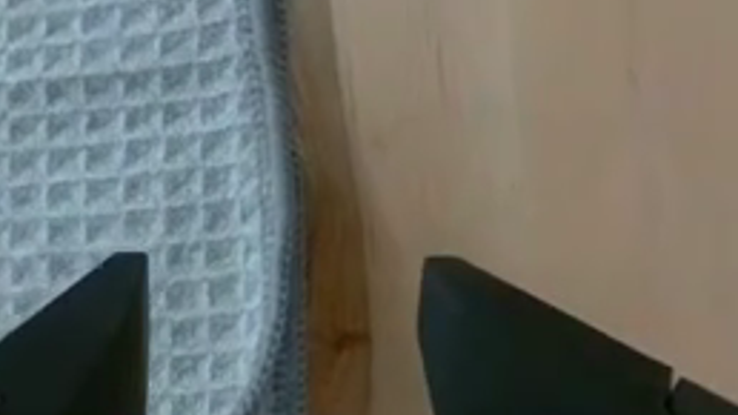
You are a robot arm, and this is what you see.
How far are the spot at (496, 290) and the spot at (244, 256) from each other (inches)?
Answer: 3.3 in
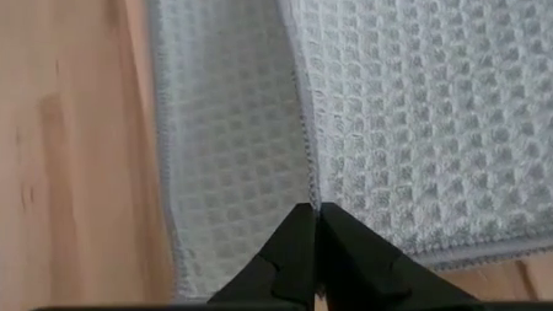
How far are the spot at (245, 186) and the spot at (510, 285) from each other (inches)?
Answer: 3.8 in
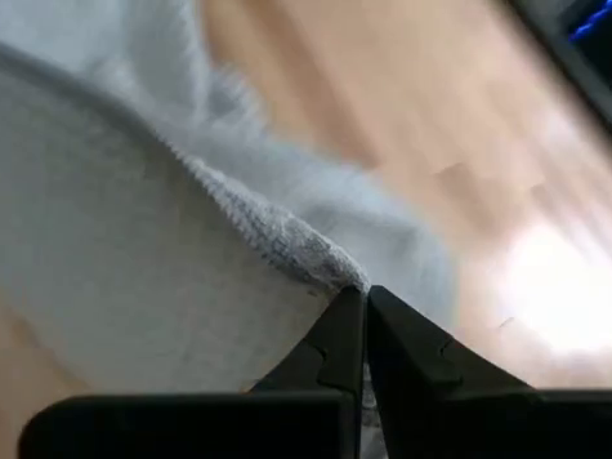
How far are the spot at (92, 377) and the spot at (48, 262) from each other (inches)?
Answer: 2.1 in
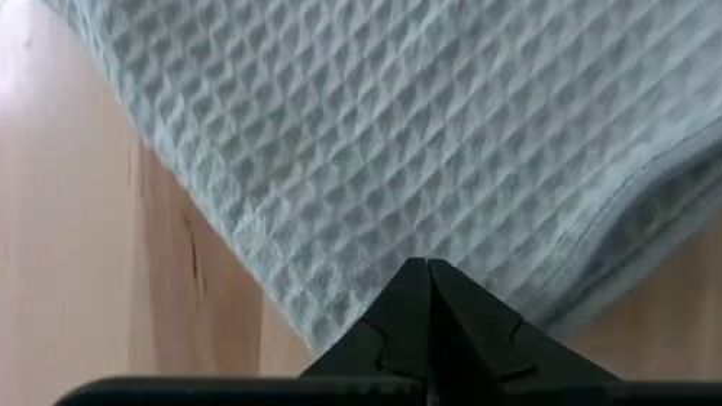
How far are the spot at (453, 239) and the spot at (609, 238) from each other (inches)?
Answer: 1.5 in
